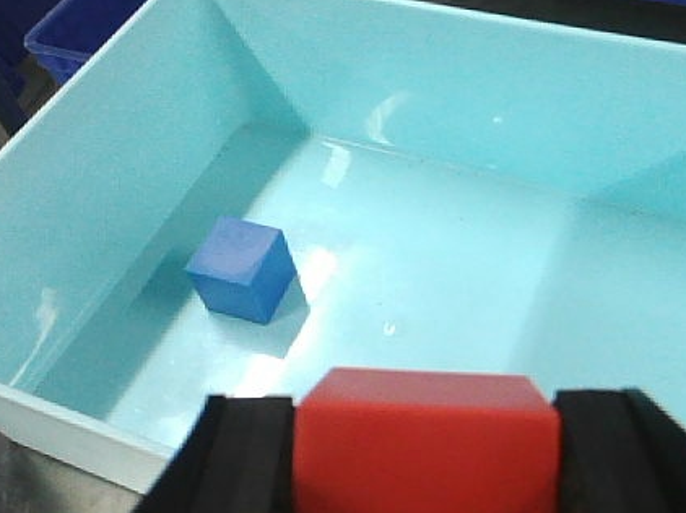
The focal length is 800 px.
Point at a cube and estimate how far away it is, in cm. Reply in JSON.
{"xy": [243, 270], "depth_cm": 36.7}
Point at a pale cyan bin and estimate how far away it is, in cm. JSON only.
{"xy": [568, 206], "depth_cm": 42.4}
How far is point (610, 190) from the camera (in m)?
0.416
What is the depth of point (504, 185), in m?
0.436
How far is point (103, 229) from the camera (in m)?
0.397
